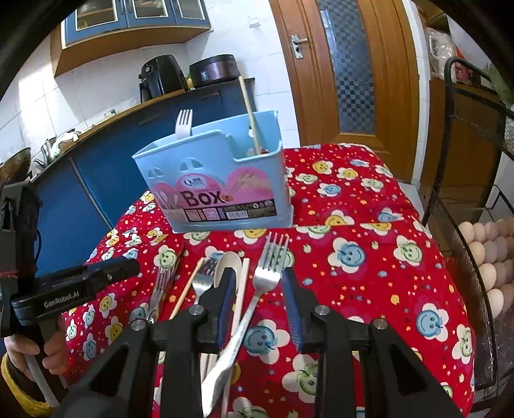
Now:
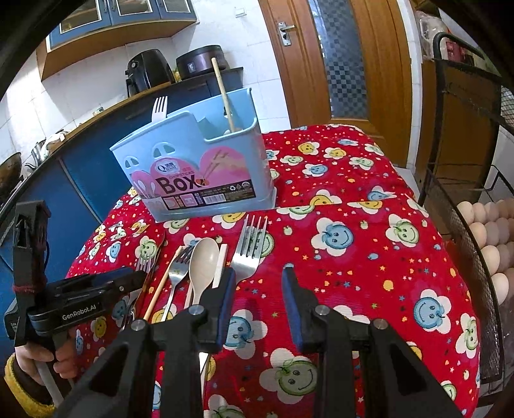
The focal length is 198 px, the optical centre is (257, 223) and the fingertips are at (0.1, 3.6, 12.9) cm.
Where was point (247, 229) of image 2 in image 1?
[269, 245]
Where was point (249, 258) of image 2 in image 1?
[270, 272]
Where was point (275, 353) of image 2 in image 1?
[297, 358]
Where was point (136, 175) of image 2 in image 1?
[159, 186]
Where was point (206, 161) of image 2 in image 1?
[233, 179]
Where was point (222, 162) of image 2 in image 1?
[248, 181]
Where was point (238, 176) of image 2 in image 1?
[262, 195]
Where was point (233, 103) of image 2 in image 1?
[258, 123]
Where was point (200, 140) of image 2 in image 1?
[230, 159]
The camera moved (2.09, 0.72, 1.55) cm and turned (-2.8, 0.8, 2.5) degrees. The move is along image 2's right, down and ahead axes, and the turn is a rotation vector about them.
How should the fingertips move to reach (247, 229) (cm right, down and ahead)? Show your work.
Match in image 1: (269, 245)
Lens distortion: small
With the camera's turn undone = (269, 245) rotated by (2.8, -0.8, -2.5) degrees = (267, 235)
Shift in x = 267 - 247 = 20 px
Pixels from centre = 267 - 257 = 10 px
Depth = (focal length · move right - pixels from centre · move ahead) / shift = (198 · 2.09 - 10 · 1.55) / 20 = (413.82 - 15.5) / 20 = 398.32 / 20 = 19.9 cm
Right of the camera = (x - centre x) · depth / focal length = (247 - 257) · 19.9 / 198 = -1.0 cm
Down from the camera = (y - centre y) · depth / focal length = (229 - 223) · 19.9 / 198 = 0.6 cm
Offset = (right, down, depth) - fingertips = (-1.0, 0.6, 19.9) - (0.1, 3.6, 12.9) = (-1.1, -3.0, 7.0) cm
Would the fingertips close on that exact spot? no
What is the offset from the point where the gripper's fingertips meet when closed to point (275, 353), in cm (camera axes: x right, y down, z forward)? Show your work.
Match in image 1: (297, 358)
Lens distortion: too large to triangulate
Depth by eye ≈ 11.4 cm
Right of the camera ≈ 1.2 cm
Down from the camera ≈ 8.9 cm
Offset = (right, down, depth) - fingertips = (1.2, 8.9, 11.4) - (0.1, 3.6, 12.9) = (1.1, 5.3, -1.5) cm
Would the fingertips close on that exact spot? no
